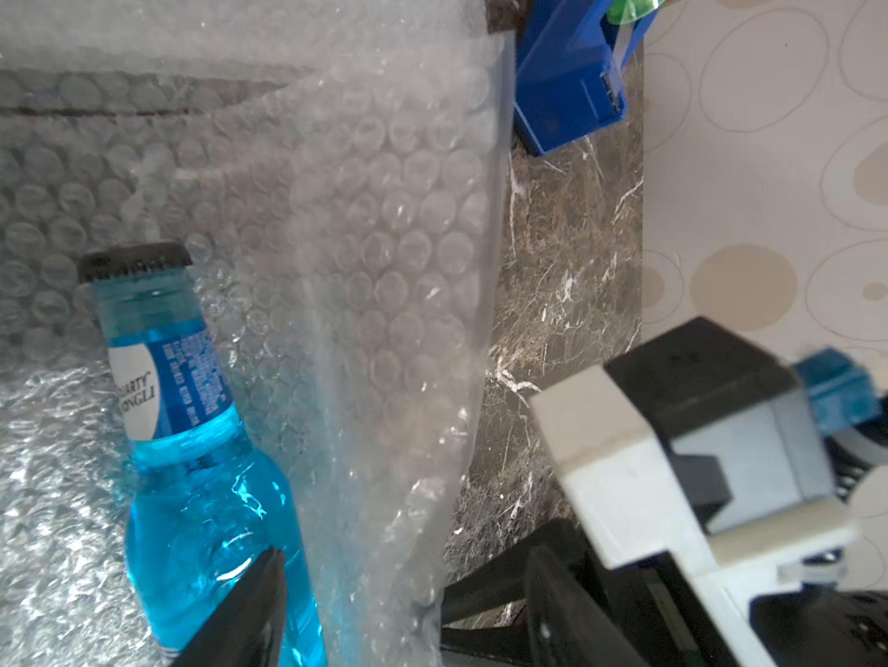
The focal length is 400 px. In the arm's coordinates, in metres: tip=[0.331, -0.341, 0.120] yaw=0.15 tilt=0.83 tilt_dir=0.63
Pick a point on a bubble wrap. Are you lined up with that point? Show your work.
Bubble wrap: pixel (1, 463)
Spot straight below the gripper: (289, 490)
Error right in the image ≈ -0.068 m
Error up in the image ≈ 0.015 m
Image right, in the arm's axes = (cos(yaw), sin(yaw)) = (cos(0.15), sin(0.15)) = (0.989, 0.149)
Image up, in the arm's axes = (-sin(yaw), cos(yaw)) = (-0.149, 0.989)
Move = error right × image right + error up × image up = -0.068 × (0.989, 0.149) + 0.015 × (-0.149, 0.989) = (-0.069, 0.005) m
Goal = tip + move = (0.331, -0.341) + (-0.069, 0.005) = (0.262, -0.336) m
Length of the move = √((-0.069)² + 0.005²) = 0.069 m
Lined up (within 0.02 m)? 0.069 ≥ 0.02, so no
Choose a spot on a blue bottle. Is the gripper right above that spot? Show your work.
Blue bottle: pixel (214, 507)
Spot straight below the gripper: (289, 490)
Error right in the image ≈ -0.024 m
Error up in the image ≈ 0.004 m
Image right, in the arm's axes = (cos(yaw), sin(yaw)) = (cos(0.15), sin(0.15)) = (0.989, 0.149)
Image up, in the arm's axes = (-sin(yaw), cos(yaw)) = (-0.149, 0.989)
Move = error right × image right + error up × image up = -0.024 × (0.989, 0.149) + 0.004 × (-0.149, 0.989) = (-0.024, 0.000) m
Goal = tip + move = (0.331, -0.341) + (-0.024, 0.000) = (0.307, -0.341) m
Length of the move = √((-0.024)² + 0.000²) = 0.024 m
Lined up (within 0.02 m)? 0.024 ≥ 0.02, so no
